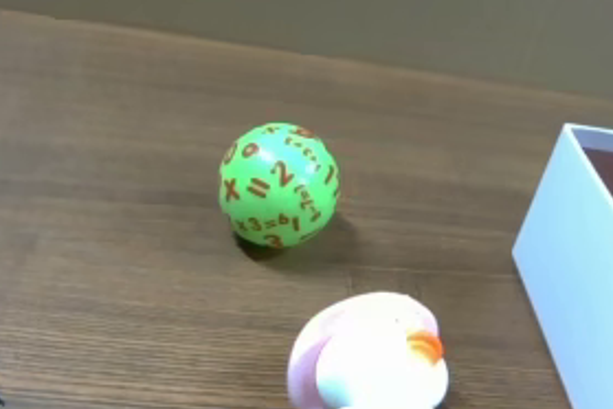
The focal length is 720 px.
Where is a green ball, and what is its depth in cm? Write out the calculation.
Position in the image: (280, 177)
Edges: (280, 124), (280, 247)
Size in the image = 247 - 124 = 123 px
Physical size ~ 6.3 cm
Depth = focal length * physical size / size in the image = 720 * 6.3 / 123 = 36.9 cm
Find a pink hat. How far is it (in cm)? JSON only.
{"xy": [372, 306], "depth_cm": 29.3}
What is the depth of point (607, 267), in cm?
31.1
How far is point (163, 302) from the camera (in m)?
0.335
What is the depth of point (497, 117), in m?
0.587
